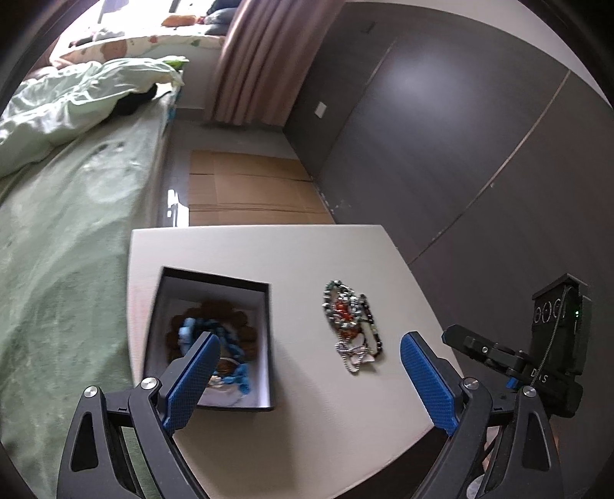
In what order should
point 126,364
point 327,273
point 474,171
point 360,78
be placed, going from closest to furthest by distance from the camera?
point 126,364 → point 327,273 → point 474,171 → point 360,78

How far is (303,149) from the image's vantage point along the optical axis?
1.338 meters

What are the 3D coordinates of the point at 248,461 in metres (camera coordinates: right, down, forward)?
(-0.055, 0.177, 0.156)

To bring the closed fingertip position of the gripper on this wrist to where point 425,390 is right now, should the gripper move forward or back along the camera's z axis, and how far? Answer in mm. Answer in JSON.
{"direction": "back", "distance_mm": 54}

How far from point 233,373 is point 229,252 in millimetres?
153

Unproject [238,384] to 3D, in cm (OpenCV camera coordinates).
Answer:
(-6.4, 10.5, 18.8)

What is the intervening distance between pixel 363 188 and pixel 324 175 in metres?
0.313

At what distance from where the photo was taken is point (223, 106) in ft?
3.834

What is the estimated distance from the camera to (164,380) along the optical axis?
68 millimetres

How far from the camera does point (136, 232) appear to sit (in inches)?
9.39

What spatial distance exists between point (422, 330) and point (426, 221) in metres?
0.503

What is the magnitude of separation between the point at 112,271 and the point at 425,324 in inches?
17.73

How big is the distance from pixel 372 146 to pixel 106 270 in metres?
0.985

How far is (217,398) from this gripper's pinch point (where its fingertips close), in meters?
0.125

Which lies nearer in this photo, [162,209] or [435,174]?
[435,174]

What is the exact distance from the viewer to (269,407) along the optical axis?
15.1 centimetres

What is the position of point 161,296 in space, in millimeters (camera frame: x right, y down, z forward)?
(-129, 26, 177)

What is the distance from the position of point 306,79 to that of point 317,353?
1664mm

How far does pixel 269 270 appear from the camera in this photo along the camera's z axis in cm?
29.5

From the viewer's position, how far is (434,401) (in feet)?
0.225

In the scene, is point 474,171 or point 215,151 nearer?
point 474,171

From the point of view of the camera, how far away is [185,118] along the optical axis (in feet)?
3.953

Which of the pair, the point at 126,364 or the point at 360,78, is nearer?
the point at 126,364

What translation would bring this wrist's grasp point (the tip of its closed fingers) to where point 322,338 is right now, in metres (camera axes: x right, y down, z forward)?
(0.016, 0.049, 0.138)

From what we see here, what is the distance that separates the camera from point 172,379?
0.069m

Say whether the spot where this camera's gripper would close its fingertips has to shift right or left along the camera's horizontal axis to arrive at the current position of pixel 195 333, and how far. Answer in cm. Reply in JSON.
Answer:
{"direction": "left", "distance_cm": 9.9}

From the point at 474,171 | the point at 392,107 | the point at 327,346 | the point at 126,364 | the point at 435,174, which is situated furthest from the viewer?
the point at 392,107
